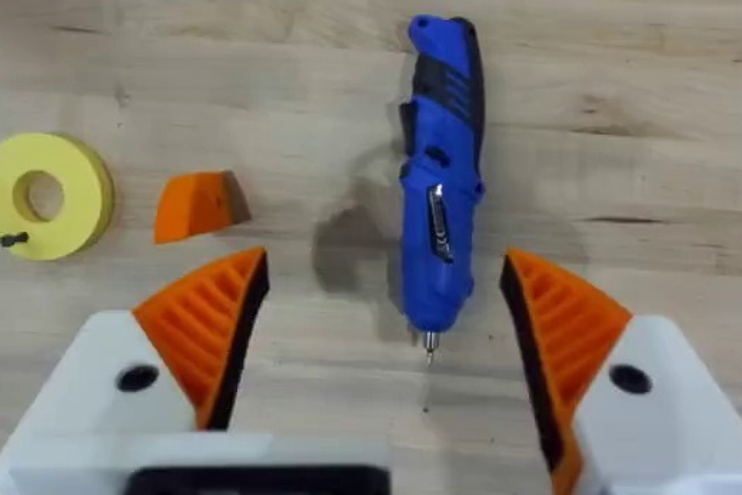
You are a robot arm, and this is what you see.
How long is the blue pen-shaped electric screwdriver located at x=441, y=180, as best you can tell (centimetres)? Roughly 20.1 cm
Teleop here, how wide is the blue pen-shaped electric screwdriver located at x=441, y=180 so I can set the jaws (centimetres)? Roughly 5.2 cm
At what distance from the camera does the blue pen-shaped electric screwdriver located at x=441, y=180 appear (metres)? Roughly 0.329 m
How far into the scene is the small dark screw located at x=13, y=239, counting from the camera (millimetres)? Roughly 353 mm
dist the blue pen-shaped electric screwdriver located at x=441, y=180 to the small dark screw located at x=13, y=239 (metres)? Roughly 0.289 m
